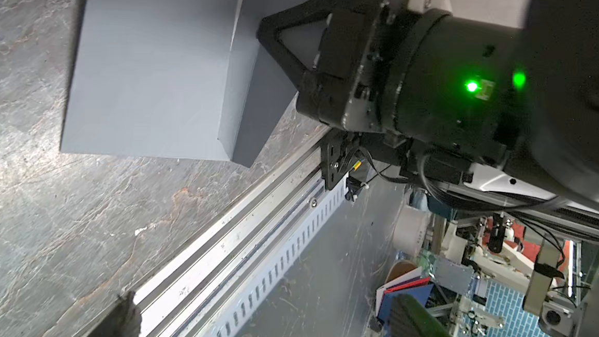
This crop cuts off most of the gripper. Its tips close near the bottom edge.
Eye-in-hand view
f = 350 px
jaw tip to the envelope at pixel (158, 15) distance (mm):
171
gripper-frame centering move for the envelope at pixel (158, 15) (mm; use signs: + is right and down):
[-64, -49]
